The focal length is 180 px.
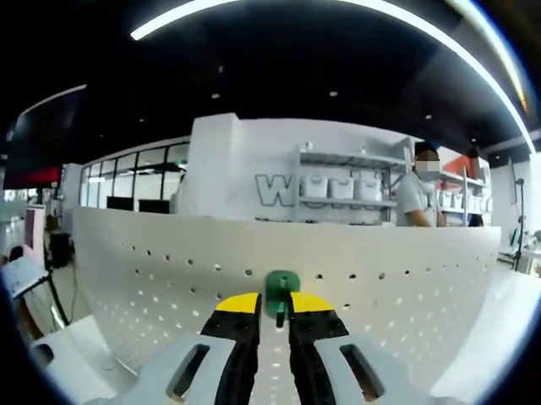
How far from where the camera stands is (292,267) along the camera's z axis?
123 mm

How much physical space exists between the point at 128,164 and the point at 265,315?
5178mm

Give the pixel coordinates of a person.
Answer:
(419, 198)

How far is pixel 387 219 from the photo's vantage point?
238.2cm

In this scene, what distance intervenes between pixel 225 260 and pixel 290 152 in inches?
104.39

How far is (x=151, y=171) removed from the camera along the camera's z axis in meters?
3.381

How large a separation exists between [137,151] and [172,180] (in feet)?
5.062

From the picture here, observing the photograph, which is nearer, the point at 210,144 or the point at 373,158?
the point at 373,158

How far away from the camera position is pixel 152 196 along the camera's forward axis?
3385 millimetres

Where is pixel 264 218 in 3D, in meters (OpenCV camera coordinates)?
(-0.144, 0.145, 2.654)

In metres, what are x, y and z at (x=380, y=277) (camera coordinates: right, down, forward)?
(0.084, 0.054, 0.116)

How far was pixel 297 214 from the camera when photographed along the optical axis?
7.203 ft

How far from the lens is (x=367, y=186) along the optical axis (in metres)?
1.902

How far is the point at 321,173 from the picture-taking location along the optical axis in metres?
2.517

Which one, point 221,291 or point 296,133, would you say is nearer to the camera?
point 221,291

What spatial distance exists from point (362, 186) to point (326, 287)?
81.40 inches

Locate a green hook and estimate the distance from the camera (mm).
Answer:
(281, 292), 121 mm

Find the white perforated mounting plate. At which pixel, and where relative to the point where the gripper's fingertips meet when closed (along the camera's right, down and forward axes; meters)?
(152,279), offset (-0.133, 0.015, 0.011)

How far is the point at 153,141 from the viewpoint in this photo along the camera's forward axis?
3182mm
